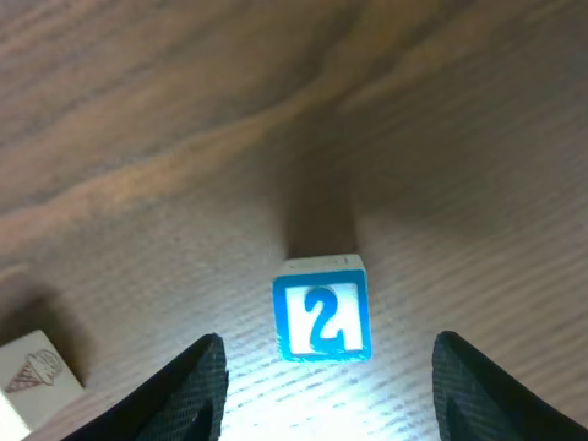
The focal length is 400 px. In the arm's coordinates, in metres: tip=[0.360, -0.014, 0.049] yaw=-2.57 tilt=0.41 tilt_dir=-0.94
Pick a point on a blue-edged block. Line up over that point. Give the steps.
Blue-edged block: at (321, 298)
Spot straight below the gripper: (326, 329)
Error right in the picture ≈ -0.002 m
Error up in the picture ≈ 0.010 m
Picture right, in the arm's axes = (cos(yaw), sin(yaw)) = (cos(-2.57), sin(-2.57)) = (-0.841, -0.541)
Picture up, in the arm's axes = (-sin(yaw), cos(yaw)) = (0.541, -0.841)
Move = error right × picture right + error up × picture up = -0.002 × (-0.841, -0.541) + 0.010 × (0.541, -0.841) = (0.007, -0.007) m
New position = tip + move = (0.360, -0.014) + (0.007, -0.007) = (0.367, -0.021) m
Length of the move = √(0.007² + (-0.007)²) = 0.010 m
Already lined up (within 0.02 m)? 0.010 < 0.02, so yes
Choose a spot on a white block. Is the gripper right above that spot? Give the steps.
White block: at (7, 391)
Spot straight below the gripper: (326, 329)
Error right in the picture ≈ -0.106 m
Error up in the picture ≈ -0.023 m
Picture right, in the arm's axes = (cos(yaw), sin(yaw)) = (cos(-2.57), sin(-2.57)) = (-0.841, -0.541)
Picture up, in the arm's axes = (-sin(yaw), cos(yaw)) = (0.541, -0.841)
Move = error right × picture right + error up × picture up = -0.106 × (-0.841, -0.541) + (-0.023) × (0.541, -0.841) = (0.077, 0.077) m
New position = tip + move = (0.360, -0.014) + (0.077, 0.077) = (0.437, 0.063) m
Length of the move = √(0.077² + 0.077²) = 0.109 m
Lined up (within 0.02 m)? 0.109 ≥ 0.02, so no
